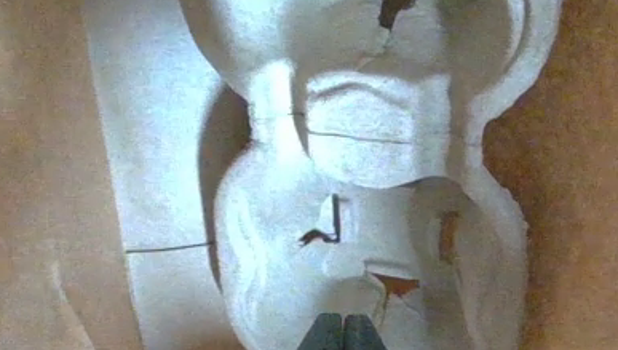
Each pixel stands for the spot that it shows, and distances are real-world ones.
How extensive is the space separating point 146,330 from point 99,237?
0.06m

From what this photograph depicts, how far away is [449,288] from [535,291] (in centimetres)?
4.9

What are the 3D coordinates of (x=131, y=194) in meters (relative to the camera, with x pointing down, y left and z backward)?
(0.007, 0.064, -0.256)

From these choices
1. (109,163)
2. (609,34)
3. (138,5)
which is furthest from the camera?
(109,163)

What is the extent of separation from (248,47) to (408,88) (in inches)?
1.93

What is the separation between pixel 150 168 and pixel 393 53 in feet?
0.33

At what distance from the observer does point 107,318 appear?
0.792 feet

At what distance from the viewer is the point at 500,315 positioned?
0.22 meters

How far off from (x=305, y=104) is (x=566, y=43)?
7.4cm

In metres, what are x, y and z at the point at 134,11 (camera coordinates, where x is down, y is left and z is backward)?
(-0.052, 0.055, -0.228)

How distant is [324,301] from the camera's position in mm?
279

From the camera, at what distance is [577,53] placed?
0.582 feet

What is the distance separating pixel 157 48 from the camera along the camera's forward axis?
234 millimetres

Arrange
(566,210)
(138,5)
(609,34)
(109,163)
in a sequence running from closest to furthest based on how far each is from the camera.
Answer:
(609,34) → (566,210) → (138,5) → (109,163)

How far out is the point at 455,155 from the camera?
20.0 centimetres

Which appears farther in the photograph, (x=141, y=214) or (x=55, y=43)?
(x=141, y=214)

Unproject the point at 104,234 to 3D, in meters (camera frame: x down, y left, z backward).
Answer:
(0.021, 0.071, -0.243)

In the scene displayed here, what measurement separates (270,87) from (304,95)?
12 millimetres

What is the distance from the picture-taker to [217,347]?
29.4 cm

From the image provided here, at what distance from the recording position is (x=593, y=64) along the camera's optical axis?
17.2 centimetres

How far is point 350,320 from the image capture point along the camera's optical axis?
136mm

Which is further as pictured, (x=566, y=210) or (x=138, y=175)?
(x=138, y=175)

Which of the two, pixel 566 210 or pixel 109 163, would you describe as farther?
pixel 109 163
